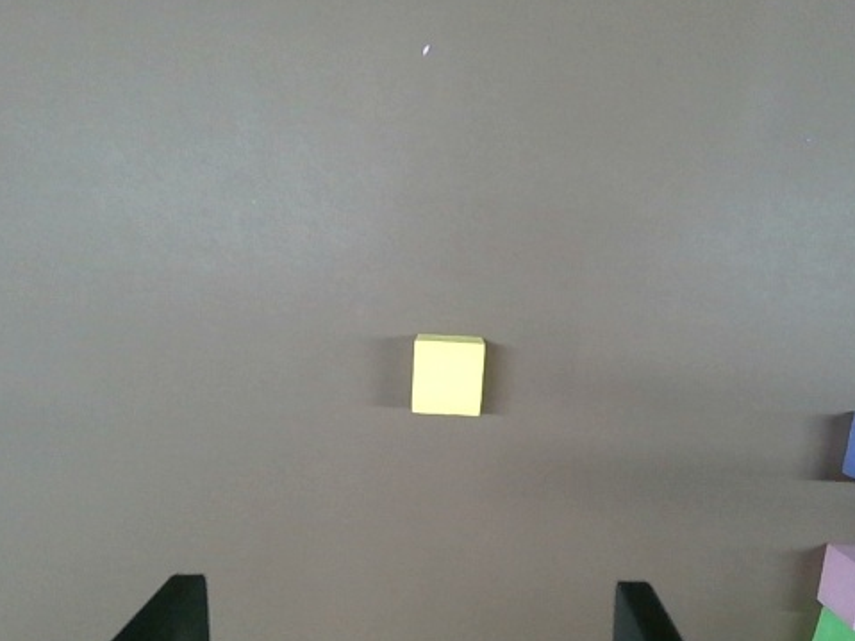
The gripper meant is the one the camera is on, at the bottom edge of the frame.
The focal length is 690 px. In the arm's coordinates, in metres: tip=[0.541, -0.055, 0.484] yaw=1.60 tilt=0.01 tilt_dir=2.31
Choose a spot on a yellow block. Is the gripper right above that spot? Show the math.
Yellow block: pixel (447, 361)
Going straight down, the gripper lands at: (440, 387)
Gap right in the image ≈ 0.006 m
Gap up in the image ≈ 0.022 m
Image right, in the arm's axes = (cos(yaw), sin(yaw)) = (cos(1.60), sin(1.60)) = (-0.029, 1.000)
Image up, in the arm's axes = (-sin(yaw), cos(yaw)) = (-1.000, -0.029)
Move = gap right × image right + gap up × image up = 0.006 × (-0.029, 1.000) + 0.022 × (-1.000, -0.029) = (-0.022, 0.005) m
New position = tip + move = (0.541, -0.055) + (-0.022, 0.005) = (0.519, -0.050) m
Length of the move = √((-0.022)² + 0.005²) = 0.023 m
Lined up (within 0.02 m)? 0.023 ≥ 0.02, so no
